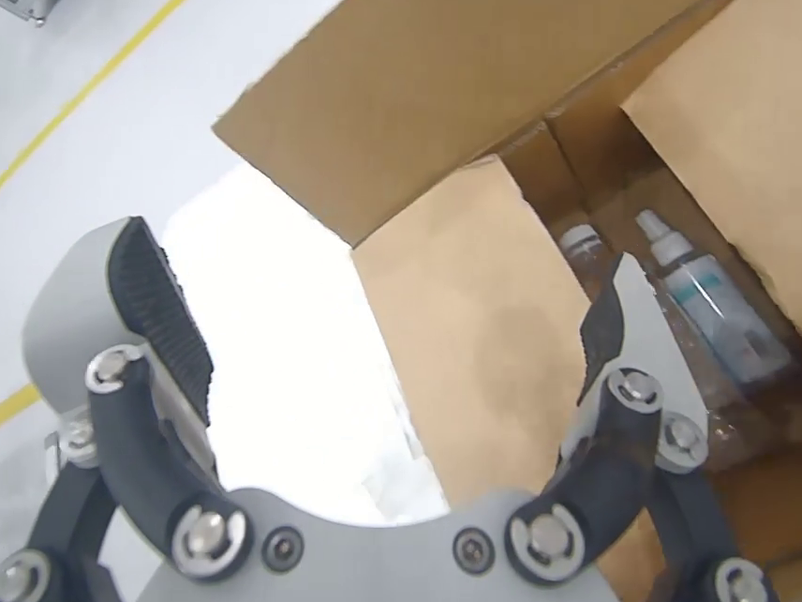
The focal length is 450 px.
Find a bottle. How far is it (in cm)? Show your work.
Pixel: (717, 307)
Edge pixels: (640, 212), (771, 378)
Size in the image = √((771 − 640)² + (378 − 212)²) = 211 px
Physical size ≈ 14.5 cm
Depth = focal length × physical size ÷ size in the image = 450 × 14.5 ÷ 211 = 30.9 cm
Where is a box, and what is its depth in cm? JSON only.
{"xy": [612, 28], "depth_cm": 25.6}
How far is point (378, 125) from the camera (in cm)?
27.7
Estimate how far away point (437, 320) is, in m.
0.28
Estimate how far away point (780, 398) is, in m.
0.29
